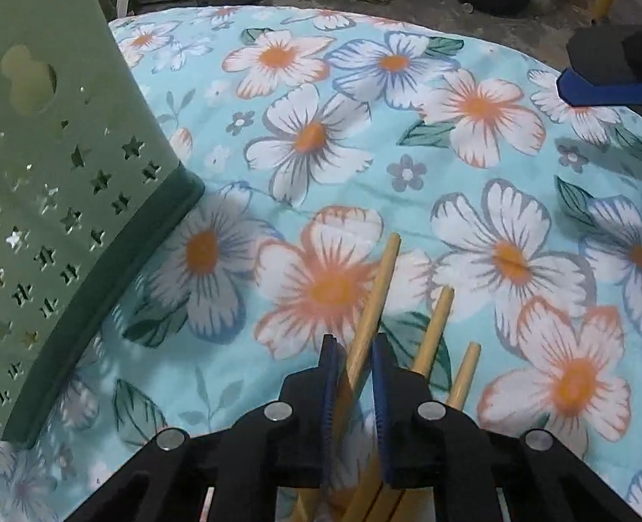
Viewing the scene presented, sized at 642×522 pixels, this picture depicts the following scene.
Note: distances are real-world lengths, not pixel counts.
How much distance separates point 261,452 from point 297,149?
0.425 feet

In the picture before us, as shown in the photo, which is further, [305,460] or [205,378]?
[205,378]

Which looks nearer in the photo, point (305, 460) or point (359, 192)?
point (305, 460)

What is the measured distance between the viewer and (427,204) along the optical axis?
13.8cm

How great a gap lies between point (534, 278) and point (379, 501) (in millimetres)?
100

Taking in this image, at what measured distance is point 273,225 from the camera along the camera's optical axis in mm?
143

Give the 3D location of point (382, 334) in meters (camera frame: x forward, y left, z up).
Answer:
(0.116, -0.021, -0.025)

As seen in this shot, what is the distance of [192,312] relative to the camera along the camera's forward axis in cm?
13.2

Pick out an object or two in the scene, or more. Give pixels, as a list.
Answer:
- green perforated utensil holder (17,194)

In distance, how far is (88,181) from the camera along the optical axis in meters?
0.109

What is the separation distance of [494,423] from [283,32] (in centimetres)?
24.5

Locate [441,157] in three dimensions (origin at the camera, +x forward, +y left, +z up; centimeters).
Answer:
(14.6, -5.4, 4.7)

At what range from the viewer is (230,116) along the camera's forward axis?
6.85 inches

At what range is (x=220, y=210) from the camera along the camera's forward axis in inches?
5.94

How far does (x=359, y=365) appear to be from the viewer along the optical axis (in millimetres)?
114

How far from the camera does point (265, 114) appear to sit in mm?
169

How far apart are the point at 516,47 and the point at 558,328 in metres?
1.229

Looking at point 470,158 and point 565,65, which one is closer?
point 470,158
